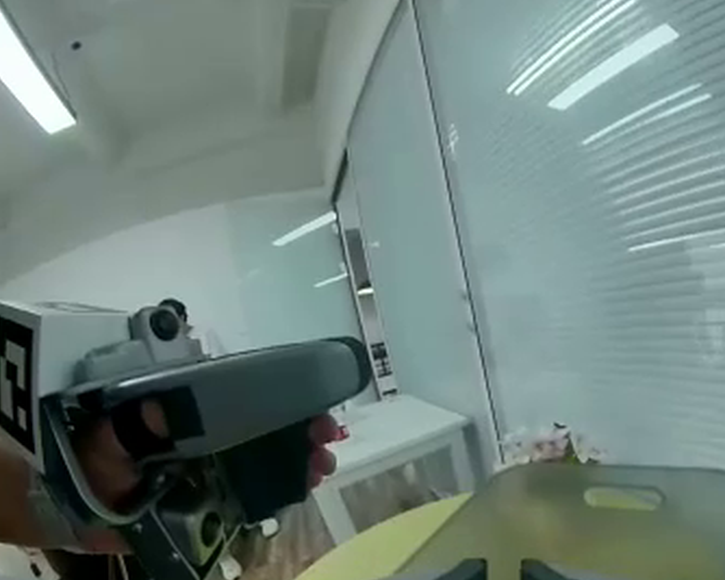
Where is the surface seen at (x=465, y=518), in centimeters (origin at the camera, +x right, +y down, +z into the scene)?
(8.5, 21.3, 25.1)

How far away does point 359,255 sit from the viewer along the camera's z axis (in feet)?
9.782

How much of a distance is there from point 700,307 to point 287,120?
11.237ft

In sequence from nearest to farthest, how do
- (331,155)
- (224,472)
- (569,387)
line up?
(224,472)
(569,387)
(331,155)

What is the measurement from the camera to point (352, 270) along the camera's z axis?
295.9cm

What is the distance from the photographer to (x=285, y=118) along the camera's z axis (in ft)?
10.337

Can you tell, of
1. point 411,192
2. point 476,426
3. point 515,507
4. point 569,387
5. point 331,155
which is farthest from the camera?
point 331,155

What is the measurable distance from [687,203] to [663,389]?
0.297 metres

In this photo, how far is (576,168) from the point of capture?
529mm

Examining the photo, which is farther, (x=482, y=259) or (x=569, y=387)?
(x=482, y=259)

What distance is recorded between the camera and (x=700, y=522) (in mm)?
131

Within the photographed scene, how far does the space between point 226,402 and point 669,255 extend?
54.2 cm

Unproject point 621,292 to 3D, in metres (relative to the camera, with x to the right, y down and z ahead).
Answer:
(0.418, -0.024, 0.444)

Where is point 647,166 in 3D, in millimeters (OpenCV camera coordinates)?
(392, -222, 382)

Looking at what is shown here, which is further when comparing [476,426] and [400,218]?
[400,218]

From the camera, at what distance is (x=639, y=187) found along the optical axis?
40.0 centimetres

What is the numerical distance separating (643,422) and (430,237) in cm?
88.7

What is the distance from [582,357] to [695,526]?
1.449 ft

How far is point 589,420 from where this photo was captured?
0.525 meters

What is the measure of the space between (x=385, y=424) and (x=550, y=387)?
0.793 metres

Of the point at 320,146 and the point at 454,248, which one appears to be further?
the point at 320,146

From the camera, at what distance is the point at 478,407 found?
3.222 ft

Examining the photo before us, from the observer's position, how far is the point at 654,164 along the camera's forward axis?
1.217ft
